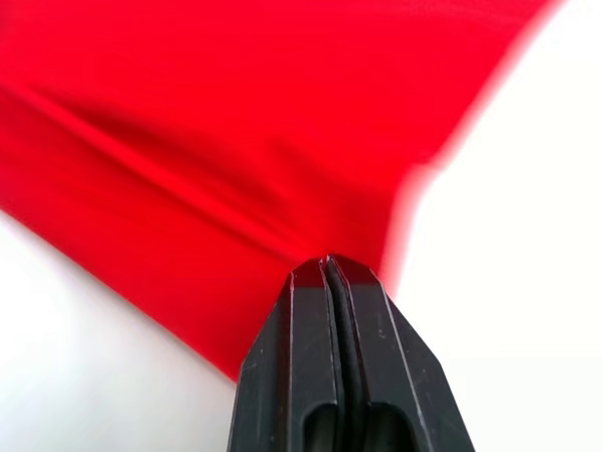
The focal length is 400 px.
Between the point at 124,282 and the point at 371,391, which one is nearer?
the point at 371,391

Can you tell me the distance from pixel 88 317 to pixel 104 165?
46 mm

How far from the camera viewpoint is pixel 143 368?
0.105 m

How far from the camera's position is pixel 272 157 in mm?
109

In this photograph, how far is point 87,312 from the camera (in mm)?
114

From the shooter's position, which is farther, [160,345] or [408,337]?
[160,345]

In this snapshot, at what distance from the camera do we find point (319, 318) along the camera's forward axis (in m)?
0.065

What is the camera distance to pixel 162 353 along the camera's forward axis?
0.343 ft

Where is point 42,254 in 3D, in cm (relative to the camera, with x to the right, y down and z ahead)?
(-8.0, 0.9, 12.2)

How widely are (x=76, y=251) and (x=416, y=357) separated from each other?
102mm

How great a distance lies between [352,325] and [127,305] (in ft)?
0.240

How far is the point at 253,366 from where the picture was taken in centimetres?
6.0

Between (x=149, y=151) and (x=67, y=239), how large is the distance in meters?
0.036

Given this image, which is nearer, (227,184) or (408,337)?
(408,337)

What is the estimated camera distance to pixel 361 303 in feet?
0.223

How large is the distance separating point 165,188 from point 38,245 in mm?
46

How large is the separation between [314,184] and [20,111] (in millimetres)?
105

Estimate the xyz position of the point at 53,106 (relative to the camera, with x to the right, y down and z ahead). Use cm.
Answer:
(-8.2, -4.0, 13.0)

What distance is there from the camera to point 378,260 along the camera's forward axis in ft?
0.320

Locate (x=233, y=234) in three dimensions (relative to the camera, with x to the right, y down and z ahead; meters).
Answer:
(-0.018, 0.002, 0.107)

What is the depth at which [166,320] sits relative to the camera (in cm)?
10.5
